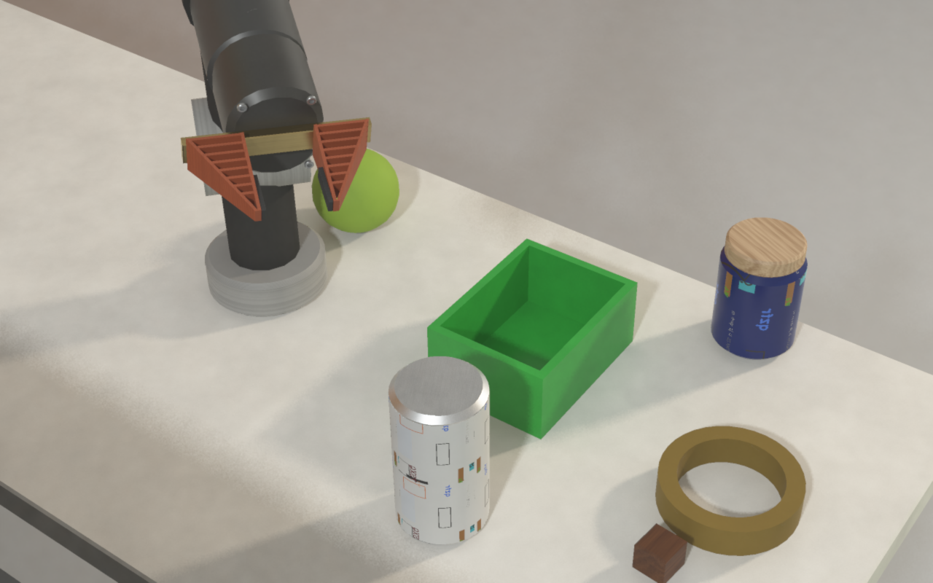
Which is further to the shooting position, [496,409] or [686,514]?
[496,409]

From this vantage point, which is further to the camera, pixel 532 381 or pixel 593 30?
pixel 593 30

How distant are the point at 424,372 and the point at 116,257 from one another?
422mm

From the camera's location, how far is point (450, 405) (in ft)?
2.94

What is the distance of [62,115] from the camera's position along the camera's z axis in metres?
1.42

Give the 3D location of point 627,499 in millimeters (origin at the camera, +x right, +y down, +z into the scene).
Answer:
(115, 148, 995)

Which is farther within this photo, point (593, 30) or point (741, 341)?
point (593, 30)

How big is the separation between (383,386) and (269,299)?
0.13 meters

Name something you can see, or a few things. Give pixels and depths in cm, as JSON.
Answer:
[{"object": "can", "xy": [440, 449], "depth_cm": 90.1}, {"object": "cube", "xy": [659, 554], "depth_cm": 92.2}]

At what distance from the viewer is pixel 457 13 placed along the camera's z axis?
3.46 m

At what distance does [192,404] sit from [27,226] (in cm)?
30.3

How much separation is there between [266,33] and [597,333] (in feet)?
1.43

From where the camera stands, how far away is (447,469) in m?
0.91

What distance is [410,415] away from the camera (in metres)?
0.89

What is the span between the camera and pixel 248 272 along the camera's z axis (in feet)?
3.77

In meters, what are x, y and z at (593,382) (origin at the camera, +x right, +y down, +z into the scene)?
(0.099, 0.071, 1.091)

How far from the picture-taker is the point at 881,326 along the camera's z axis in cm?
250.1

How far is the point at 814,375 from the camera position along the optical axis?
1.10 metres
